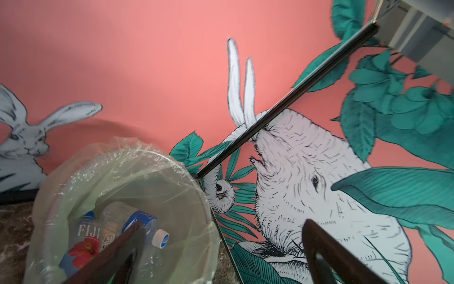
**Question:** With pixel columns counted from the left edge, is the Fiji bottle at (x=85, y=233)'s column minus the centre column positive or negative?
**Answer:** Negative.

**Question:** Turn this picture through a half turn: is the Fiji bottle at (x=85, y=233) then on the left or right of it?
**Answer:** Right.

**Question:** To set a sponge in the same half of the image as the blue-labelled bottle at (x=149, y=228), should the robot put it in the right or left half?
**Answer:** Left.

